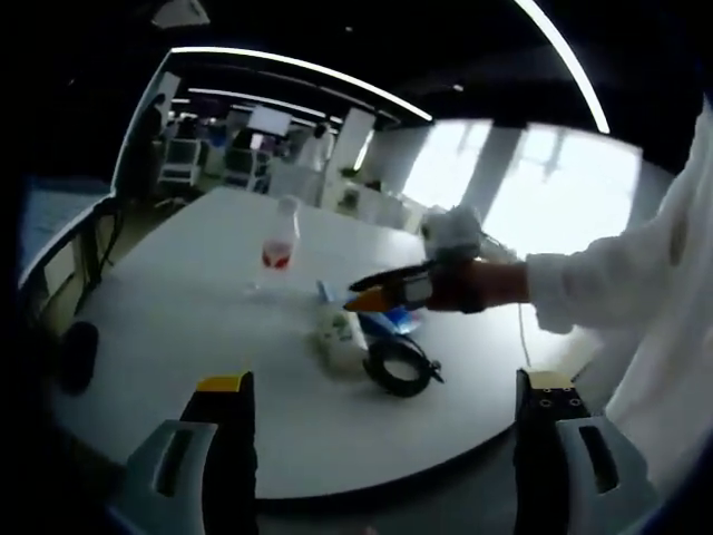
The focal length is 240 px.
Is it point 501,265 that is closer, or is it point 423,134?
point 501,265

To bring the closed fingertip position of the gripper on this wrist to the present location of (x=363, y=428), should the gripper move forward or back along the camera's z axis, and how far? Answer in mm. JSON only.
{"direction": "forward", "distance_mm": 110}

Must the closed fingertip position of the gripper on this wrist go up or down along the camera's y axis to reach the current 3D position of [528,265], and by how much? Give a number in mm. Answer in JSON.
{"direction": "up", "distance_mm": 60}

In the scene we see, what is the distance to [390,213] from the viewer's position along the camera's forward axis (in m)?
1.926

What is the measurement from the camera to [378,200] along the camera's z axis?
1826mm

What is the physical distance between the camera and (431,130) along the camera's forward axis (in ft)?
13.101

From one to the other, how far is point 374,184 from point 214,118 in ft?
8.912

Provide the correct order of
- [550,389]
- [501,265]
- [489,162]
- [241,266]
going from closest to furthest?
[550,389]
[501,265]
[241,266]
[489,162]

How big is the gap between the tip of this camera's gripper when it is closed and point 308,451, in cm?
15.7

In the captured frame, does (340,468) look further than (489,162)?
No

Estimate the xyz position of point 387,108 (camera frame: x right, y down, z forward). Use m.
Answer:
(0.220, -3.701, 4.418)

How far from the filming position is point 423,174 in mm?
4090

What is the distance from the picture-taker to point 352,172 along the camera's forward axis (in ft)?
11.811

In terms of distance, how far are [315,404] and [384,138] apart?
626.3cm

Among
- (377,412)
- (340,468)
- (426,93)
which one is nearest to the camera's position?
(340,468)

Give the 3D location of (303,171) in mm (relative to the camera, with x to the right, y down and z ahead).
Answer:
(-548, -758, 1591)

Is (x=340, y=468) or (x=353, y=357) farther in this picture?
(x=353, y=357)

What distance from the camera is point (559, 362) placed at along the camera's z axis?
0.575 meters

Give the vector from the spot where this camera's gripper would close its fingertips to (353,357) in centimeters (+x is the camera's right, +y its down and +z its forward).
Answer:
(-2.8, 5.7, 16.7)

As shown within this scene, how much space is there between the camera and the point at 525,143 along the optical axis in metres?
2.368

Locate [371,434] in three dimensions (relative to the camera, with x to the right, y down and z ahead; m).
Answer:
(-0.007, 0.186, 0.230)

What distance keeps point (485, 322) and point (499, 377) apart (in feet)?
0.830

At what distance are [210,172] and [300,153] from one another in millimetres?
2761

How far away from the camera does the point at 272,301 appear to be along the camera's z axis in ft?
1.248

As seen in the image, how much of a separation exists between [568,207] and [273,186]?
2.870 m

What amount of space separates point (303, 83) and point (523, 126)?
418.9cm

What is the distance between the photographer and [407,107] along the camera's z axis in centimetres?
373.8
